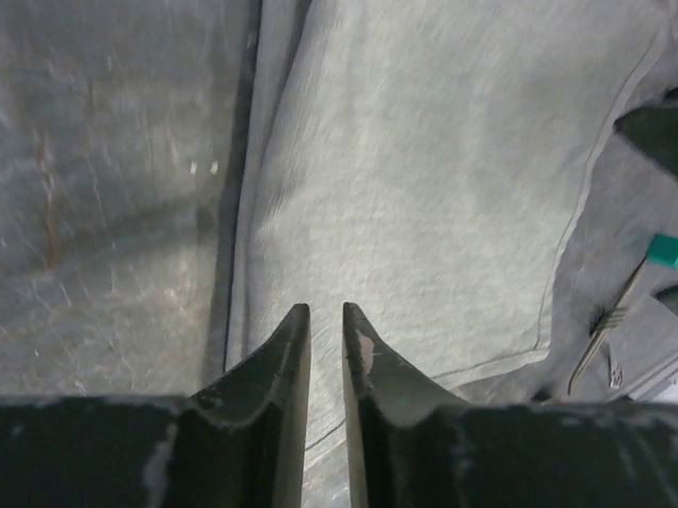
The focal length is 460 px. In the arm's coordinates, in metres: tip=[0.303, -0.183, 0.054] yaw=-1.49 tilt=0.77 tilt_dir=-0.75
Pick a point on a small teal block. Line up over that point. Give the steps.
Small teal block: pixel (667, 251)
Going straight down, the gripper lands at: (255, 264)
Offset right in the picture ≈ 0.426 m
Offset up in the picture ≈ -0.094 m (measured in the arm's xy plane; from this camera angle, the point appears above the landing spot)
Picture right, in the arm's axes = (cos(yaw), sin(yaw)) = (cos(-1.49), sin(-1.49)) = (0.081, -0.997)
Picture up, in the arm's axes = (-sin(yaw), cos(yaw)) = (0.997, 0.081)
Move = offset right × picture right + offset up × picture up = 0.426 × (0.081, -0.997) + (-0.094) × (0.997, 0.081) = (-0.059, -0.432) m
Target = tip + move = (0.303, -0.183) + (-0.059, -0.432) = (0.244, -0.615) m
Length of the move = √((-0.059)² + (-0.432)²) = 0.436 m
Lined up to begin with (within 0.02 m)? 0.436 ≥ 0.02, so no
